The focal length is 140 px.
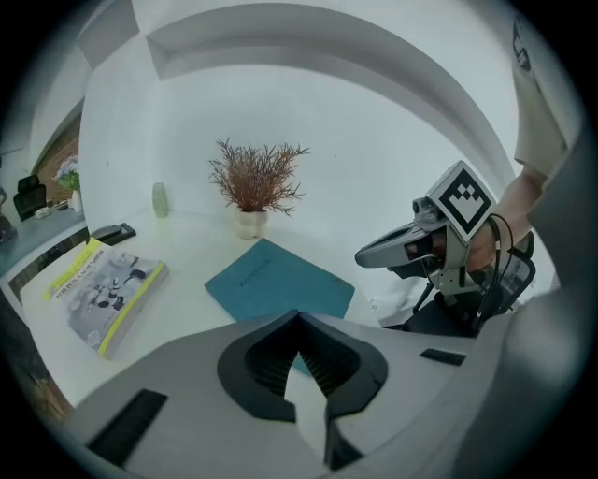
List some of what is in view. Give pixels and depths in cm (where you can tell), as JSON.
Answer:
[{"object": "small green bottle", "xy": [160, 199]}, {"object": "yellow-edged book", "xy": [104, 286]}, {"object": "potted dried plant", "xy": [253, 182], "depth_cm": 34.2}]

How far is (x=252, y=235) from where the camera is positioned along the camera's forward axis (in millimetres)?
403

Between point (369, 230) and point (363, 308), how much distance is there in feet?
1.270

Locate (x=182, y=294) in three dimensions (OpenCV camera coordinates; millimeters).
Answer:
(-196, 92, 187)

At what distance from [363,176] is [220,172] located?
1.520 feet

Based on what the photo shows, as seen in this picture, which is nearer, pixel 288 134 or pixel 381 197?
pixel 288 134

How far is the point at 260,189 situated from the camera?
0.353m

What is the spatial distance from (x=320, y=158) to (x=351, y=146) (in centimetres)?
11.8

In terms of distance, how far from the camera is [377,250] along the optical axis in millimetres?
175

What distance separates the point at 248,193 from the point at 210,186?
0.227 m

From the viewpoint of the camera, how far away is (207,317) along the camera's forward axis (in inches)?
6.69

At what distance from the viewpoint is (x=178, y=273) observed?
223 mm

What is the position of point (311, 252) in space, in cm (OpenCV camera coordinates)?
(3.6, 3.8, 42.5)

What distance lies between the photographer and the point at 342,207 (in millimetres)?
508

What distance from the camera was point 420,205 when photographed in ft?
0.521

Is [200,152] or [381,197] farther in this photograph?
[381,197]

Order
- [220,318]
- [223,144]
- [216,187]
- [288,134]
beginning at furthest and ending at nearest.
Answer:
[216,187] → [288,134] → [223,144] → [220,318]

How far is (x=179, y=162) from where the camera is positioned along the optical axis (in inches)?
15.56
